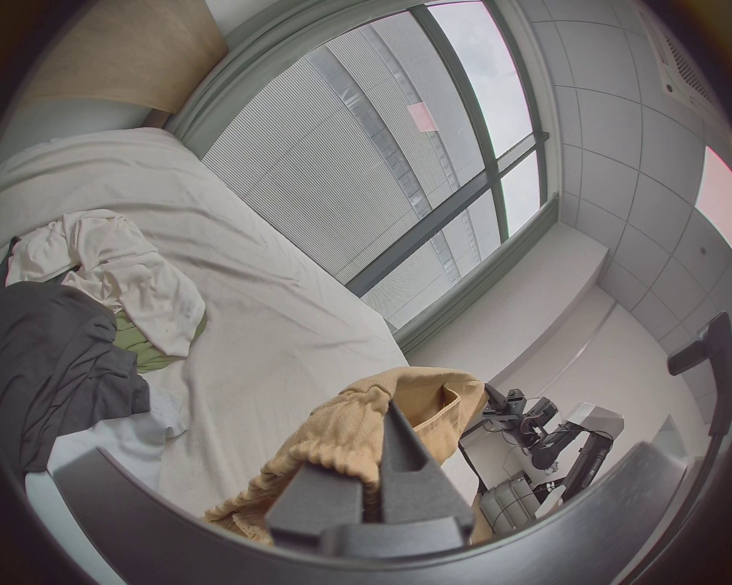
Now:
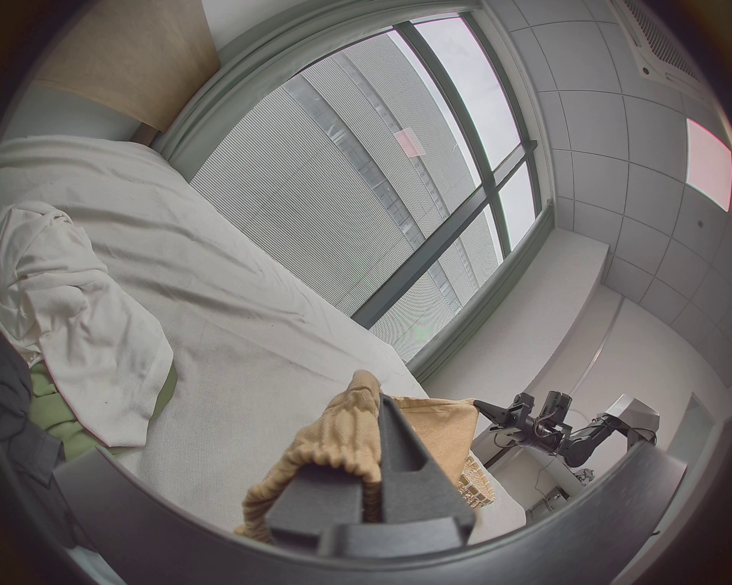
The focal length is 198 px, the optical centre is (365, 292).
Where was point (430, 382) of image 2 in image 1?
[413, 353]
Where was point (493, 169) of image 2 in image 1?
[497, 157]
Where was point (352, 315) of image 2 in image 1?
[349, 281]
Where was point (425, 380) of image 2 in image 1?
[409, 351]
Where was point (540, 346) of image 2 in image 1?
[522, 333]
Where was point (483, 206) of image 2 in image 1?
[485, 189]
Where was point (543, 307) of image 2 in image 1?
[532, 296]
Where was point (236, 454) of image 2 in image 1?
[240, 366]
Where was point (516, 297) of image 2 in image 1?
[506, 283]
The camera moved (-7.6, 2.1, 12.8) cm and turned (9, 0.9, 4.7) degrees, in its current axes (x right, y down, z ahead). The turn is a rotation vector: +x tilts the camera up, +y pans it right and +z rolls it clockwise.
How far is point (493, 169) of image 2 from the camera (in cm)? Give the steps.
Same point in image 1: (497, 157)
Lens distortion: too large to triangulate
Depth by eye ~ 141.6 cm
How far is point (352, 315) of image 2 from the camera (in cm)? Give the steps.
Same point in image 1: (349, 281)
Lens distortion: small
Corrected for the turn = (349, 281) rotated by (-9, -0.9, -4.7) degrees = (346, 314)
Shift in x = 346 - 352 = -6 px, too small to triangulate
Depth by eye ~ 145.3 cm
